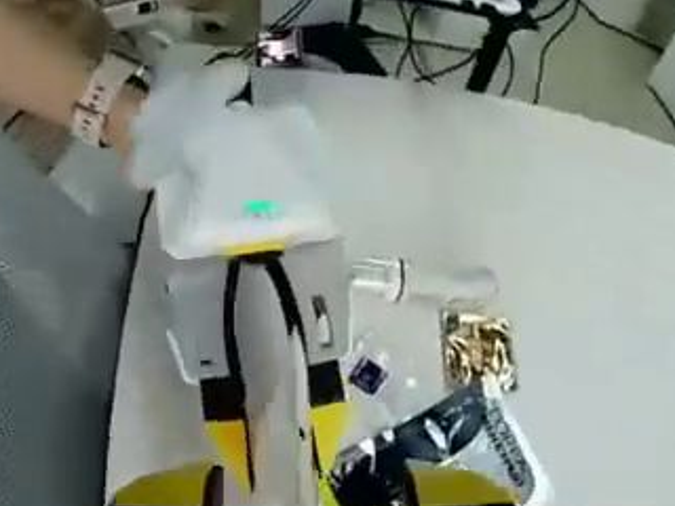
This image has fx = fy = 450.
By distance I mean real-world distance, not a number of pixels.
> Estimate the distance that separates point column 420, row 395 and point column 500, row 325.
0.096 m
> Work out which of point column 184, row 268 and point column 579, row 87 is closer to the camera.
point column 184, row 268
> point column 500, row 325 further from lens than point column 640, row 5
no
